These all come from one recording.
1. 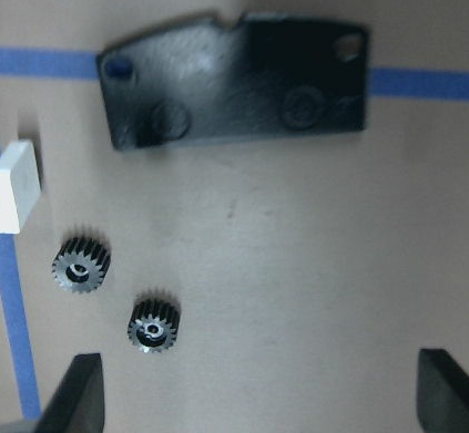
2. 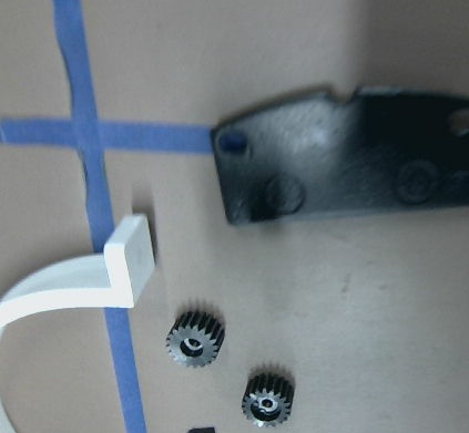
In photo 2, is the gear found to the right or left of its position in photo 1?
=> right
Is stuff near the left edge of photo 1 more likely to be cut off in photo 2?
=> no
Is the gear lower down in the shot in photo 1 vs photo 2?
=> no
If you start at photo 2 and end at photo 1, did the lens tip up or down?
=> down
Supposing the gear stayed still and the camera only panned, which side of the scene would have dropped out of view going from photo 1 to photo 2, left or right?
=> right
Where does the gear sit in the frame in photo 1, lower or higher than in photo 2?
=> higher
